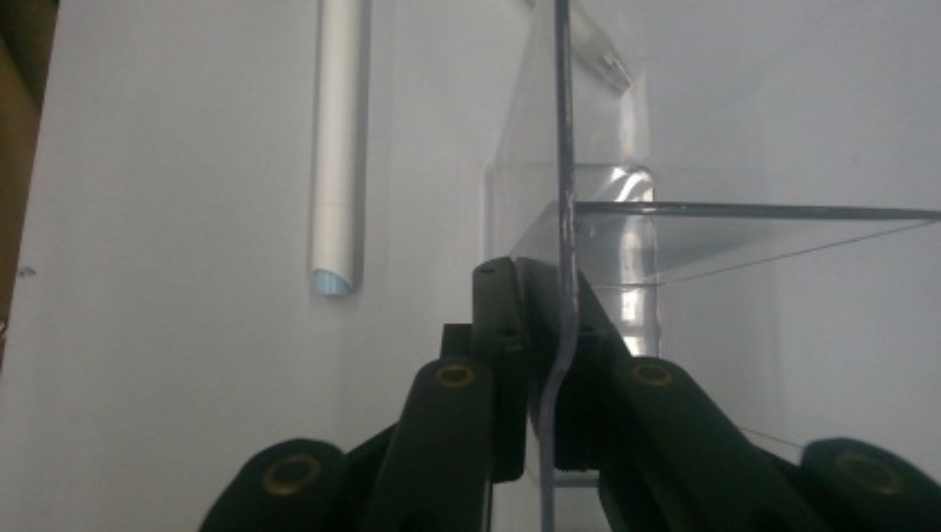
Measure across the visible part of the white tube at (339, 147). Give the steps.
Physical span ≈ 1.3 cm
Opposite edges: (316, 146), (356, 148)
Span in pixels = sqrt((356 - 316)^2 + (148 - 146)^2) = 40 px
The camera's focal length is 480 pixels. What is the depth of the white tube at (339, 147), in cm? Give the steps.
Depth = focal length * physical span / span in pixels = 480 * 1.3 / 40 = 15.6 cm
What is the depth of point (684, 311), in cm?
16.8
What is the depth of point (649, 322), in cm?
16.6
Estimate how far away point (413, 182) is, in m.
0.166
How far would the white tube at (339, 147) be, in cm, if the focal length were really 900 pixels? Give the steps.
Depth = focal length * physical span / span in pixels = 900 * 1.3 / 40 = 29.2 cm
